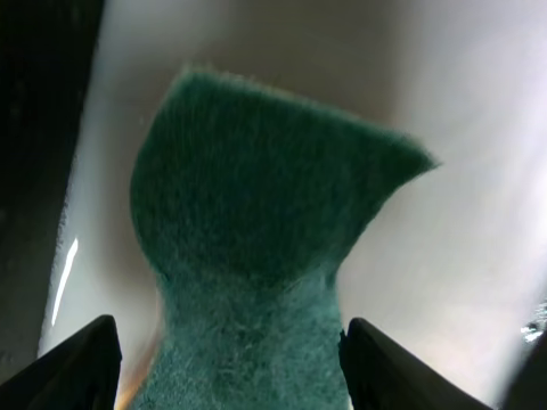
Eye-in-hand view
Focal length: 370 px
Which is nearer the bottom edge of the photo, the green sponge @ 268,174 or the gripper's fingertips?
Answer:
the gripper's fingertips
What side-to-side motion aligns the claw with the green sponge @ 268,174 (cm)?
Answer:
right by 1.0 cm
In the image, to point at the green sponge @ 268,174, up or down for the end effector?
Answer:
up
